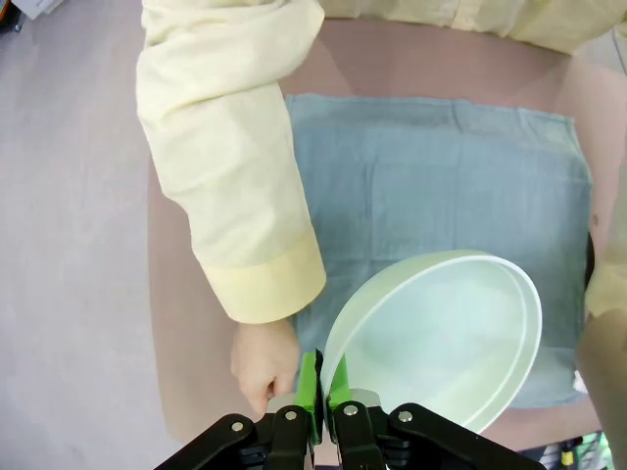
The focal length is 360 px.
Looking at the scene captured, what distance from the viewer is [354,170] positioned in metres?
0.385

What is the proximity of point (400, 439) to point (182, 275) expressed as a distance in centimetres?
35.3

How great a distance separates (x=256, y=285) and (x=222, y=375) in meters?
0.226

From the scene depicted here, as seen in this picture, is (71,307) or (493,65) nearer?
(493,65)

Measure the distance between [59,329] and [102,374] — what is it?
241 mm

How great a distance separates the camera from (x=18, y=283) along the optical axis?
3.527 ft

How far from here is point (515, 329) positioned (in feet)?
0.609

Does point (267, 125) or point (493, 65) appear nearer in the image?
point (267, 125)

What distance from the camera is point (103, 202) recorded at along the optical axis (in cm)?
105.2

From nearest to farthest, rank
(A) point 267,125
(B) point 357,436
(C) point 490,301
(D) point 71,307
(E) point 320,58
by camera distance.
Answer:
(B) point 357,436 → (C) point 490,301 → (A) point 267,125 → (E) point 320,58 → (D) point 71,307

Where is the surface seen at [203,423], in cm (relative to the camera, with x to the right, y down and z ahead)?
(-14.4, 24.7, 42.8)

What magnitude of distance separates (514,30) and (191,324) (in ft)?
1.883

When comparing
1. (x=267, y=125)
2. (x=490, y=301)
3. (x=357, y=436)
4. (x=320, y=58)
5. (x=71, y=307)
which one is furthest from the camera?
(x=71, y=307)

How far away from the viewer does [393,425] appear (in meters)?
0.104

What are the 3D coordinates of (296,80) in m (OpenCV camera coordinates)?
(-0.014, -0.190, 0.388)

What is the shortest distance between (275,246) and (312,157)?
167 millimetres

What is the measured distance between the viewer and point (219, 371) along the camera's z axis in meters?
0.419

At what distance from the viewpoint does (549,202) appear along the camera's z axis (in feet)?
1.279

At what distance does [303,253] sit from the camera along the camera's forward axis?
0.265 metres

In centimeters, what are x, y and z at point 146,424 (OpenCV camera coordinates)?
(-60.6, 68.0, 111.2)

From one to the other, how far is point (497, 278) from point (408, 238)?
21.5 centimetres

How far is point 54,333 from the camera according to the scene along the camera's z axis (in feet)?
3.563

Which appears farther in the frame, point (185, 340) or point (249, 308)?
point (185, 340)
